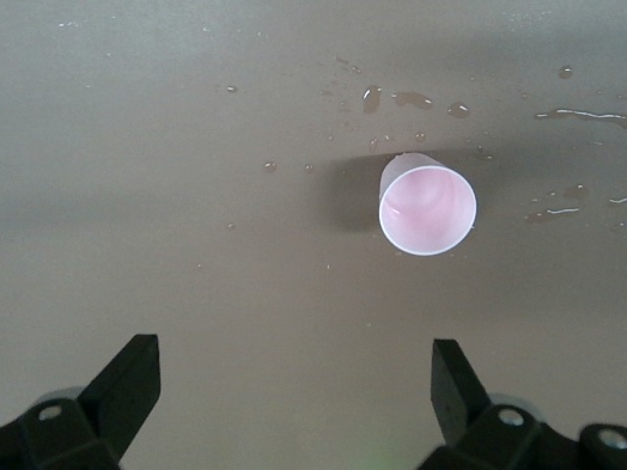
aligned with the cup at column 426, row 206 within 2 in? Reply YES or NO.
NO

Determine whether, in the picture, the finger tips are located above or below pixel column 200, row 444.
above

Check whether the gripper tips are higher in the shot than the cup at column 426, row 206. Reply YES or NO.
NO

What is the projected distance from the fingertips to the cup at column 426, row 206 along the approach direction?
28.3 cm

